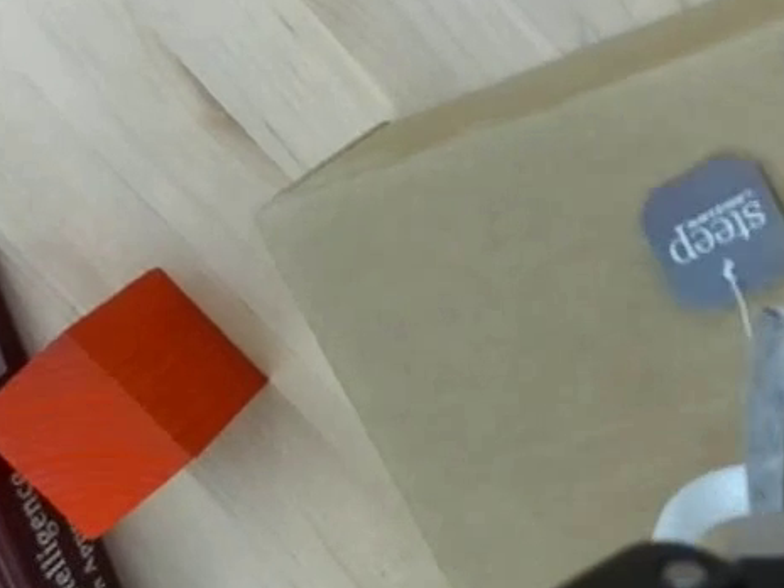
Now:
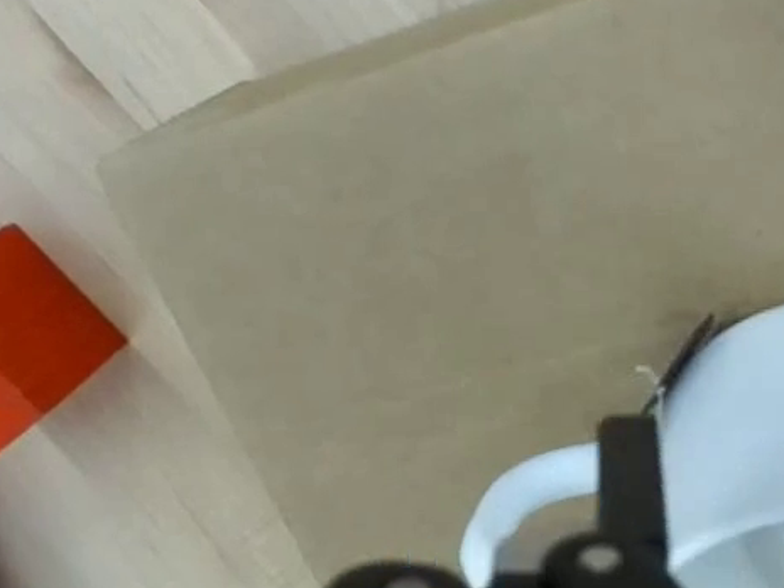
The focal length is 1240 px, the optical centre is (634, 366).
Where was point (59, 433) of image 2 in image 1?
[205, 475]
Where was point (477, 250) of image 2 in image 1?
[638, 292]
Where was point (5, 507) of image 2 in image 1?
[153, 547]
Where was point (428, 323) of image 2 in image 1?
[587, 366]
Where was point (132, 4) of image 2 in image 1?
[274, 47]
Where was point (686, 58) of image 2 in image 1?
out of view
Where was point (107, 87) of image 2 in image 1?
[249, 130]
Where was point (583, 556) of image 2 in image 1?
on the gripper
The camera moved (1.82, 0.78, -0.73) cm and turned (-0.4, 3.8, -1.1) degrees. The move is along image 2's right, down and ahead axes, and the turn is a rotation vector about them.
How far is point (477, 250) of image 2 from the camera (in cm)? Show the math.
In image 1: (638, 292)
Lens distortion: small
With the camera's turn undone = (638, 292) rotated by (0.4, -3.8, 1.1) degrees = (557, 282)
Shift in x = 557 - 477 = 80 px
Pixels from centre = 557 - 634 = -77 px
Depth = (focal length · move right - pixels from centre · move ahead) / shift = (1240 · 1.82 - (-77) · (-0.73)) / 80 = (2256.8 - 56.21) / 80 = 2200.59 / 80 = 27.5 cm
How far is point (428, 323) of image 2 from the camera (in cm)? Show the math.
In image 1: (587, 366)
Lens distortion: small
With the camera's turn undone = (587, 366) rotated by (0.4, -3.8, 1.1) degrees = (504, 356)
Shift in x = 504 - 428 = 76 px
Pixels from centre = 504 - 634 = -130 px
Depth = (focal length · move right - pixels from centre · move ahead) / shift = (1240 · 1.82 - (-130) · (-0.73)) / 76 = (2256.8 - 94.9) / 76 = 2161.9 / 76 = 28.4 cm
